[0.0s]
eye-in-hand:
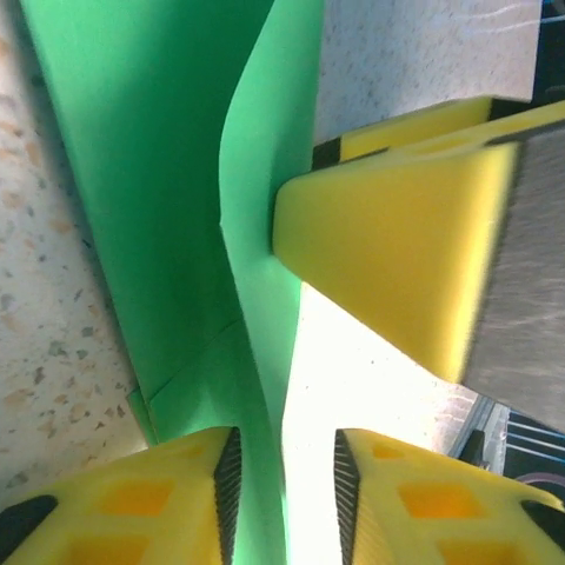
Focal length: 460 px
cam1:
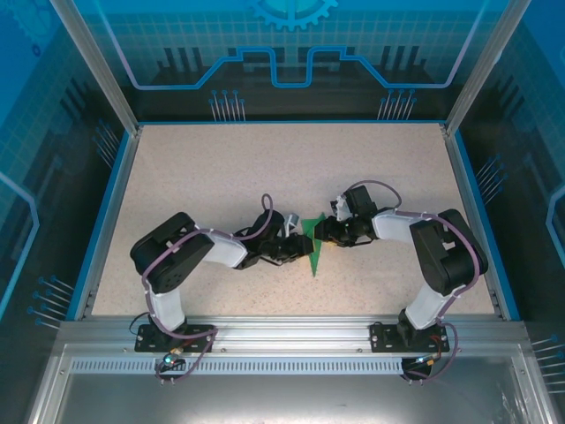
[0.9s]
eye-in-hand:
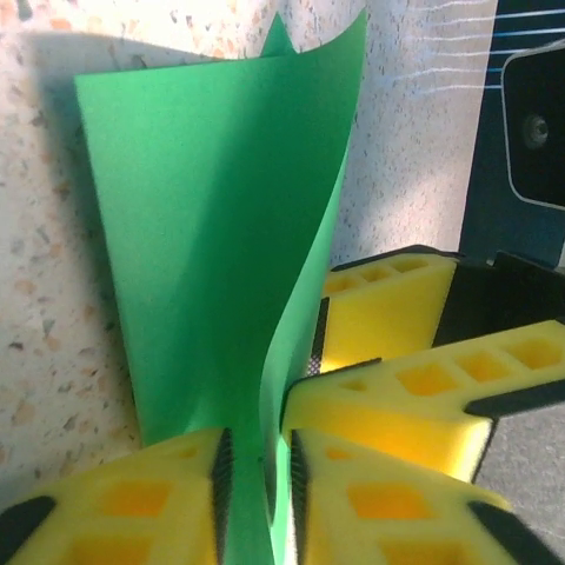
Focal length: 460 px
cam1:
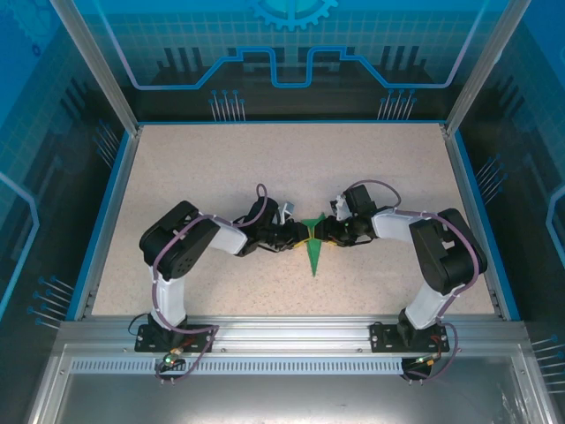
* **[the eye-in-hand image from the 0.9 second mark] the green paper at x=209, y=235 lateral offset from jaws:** Left by 1.1 cm.
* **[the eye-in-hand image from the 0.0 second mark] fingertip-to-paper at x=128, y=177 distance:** 6.1 cm.
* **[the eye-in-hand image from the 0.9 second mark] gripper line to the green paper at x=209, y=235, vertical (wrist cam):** Up by 3.8 cm.
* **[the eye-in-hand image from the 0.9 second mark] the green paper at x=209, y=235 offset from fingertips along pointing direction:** 2.2 cm.
